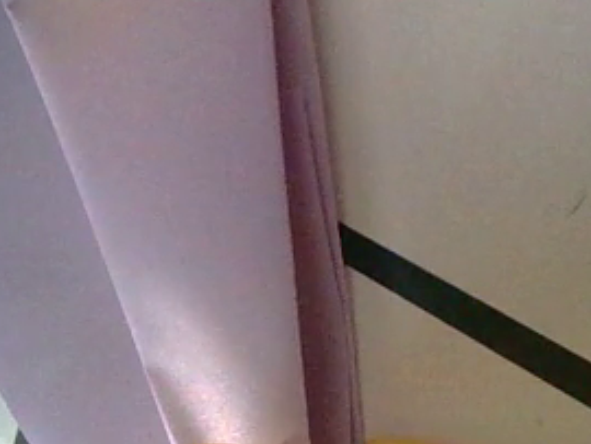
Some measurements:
Compared to point [578, 180], how much farther from the lens is point [198, 154] (centimeters)?

2.2 centimetres

Compared to point [283, 281], how much farther from the lens is point [44, 230] (centimeters)?

2.8 centimetres

Depth estimate for point [274, 291], please.
(a) 3.5 centimetres
(b) 5.7 centimetres
(c) 2.1 centimetres
(d) 9.5 centimetres

d

If I'm looking through this camera, how far away is point [204, 259]?
(a) 15.5 centimetres
(b) 6.5 centimetres
(c) 10.0 centimetres

c

